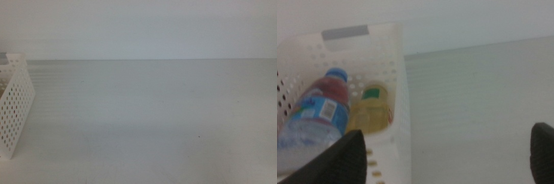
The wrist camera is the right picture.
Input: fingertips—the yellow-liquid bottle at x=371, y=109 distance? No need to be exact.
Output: The gap is 11 inches.
